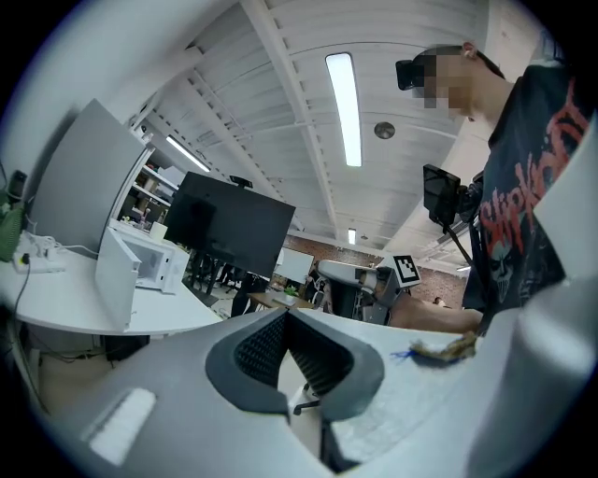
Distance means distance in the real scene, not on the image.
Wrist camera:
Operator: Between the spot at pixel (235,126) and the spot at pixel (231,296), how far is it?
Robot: 3.58 meters
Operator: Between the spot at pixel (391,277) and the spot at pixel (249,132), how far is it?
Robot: 2.70 meters
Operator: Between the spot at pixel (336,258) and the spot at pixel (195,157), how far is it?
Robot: 4.83 meters
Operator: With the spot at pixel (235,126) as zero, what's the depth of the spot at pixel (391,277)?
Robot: -1.66 meters
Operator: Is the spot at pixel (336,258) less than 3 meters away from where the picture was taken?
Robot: no
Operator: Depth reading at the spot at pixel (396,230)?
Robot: 3.17 meters
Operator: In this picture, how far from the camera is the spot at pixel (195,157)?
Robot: 2.29 meters
